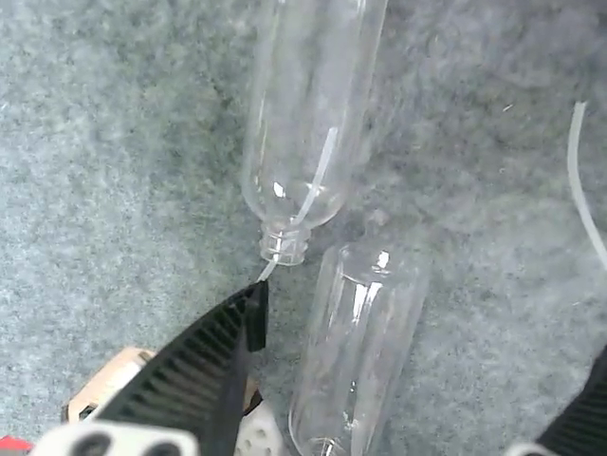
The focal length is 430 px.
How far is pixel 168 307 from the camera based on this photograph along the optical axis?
21.9cm

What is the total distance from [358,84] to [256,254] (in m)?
0.09

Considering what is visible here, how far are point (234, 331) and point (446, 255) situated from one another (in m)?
0.11

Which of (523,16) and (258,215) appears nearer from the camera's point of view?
(523,16)

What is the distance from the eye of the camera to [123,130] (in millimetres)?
202

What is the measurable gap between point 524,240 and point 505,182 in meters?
0.03

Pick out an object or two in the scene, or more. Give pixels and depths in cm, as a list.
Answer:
- thin white dip tube (318,181): 18.8 cm

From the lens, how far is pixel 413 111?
0.17m

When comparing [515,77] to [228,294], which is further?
[228,294]

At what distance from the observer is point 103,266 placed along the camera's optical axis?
0.22 meters

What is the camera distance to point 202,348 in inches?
4.01

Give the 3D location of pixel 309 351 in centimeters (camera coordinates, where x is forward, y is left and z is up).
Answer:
(20.8, 0.2, -6.0)

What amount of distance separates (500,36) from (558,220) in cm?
7.5

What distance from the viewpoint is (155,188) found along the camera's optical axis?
0.675 feet

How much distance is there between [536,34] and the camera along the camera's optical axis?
15.9 centimetres

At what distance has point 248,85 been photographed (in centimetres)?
18.5

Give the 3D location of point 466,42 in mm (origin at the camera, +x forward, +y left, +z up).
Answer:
(164, -59, 71)
